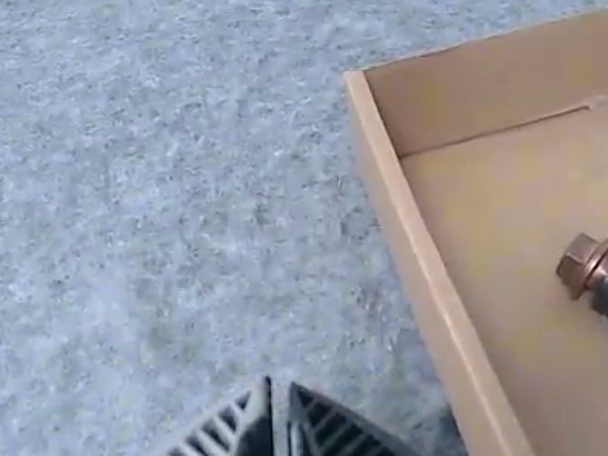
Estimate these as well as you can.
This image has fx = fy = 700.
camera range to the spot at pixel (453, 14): 35.5 centimeters
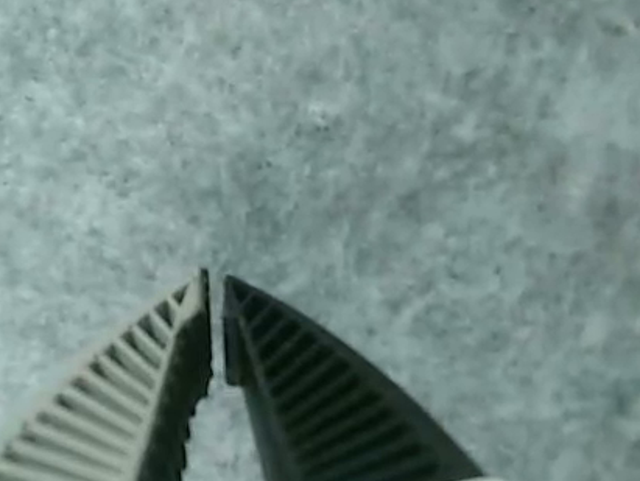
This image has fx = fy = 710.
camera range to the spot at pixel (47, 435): 9.0 centimeters
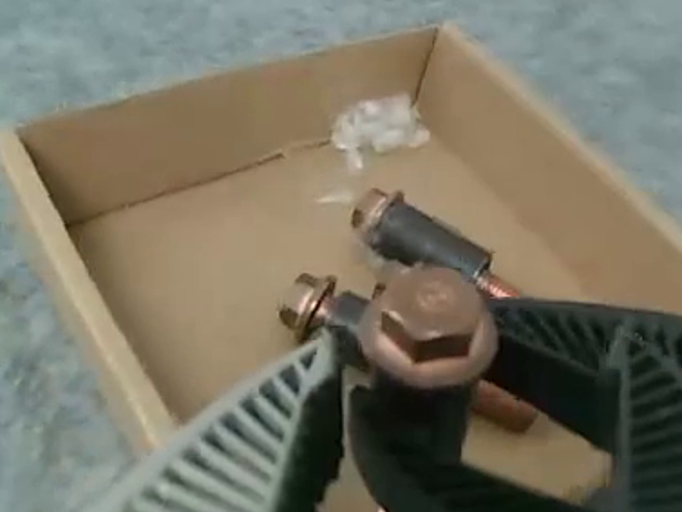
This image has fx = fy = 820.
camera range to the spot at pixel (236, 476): 9.7 centimeters
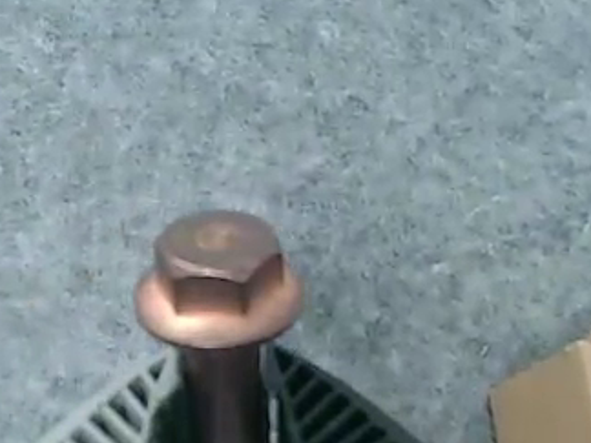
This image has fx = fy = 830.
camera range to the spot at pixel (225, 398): 11.4 centimeters
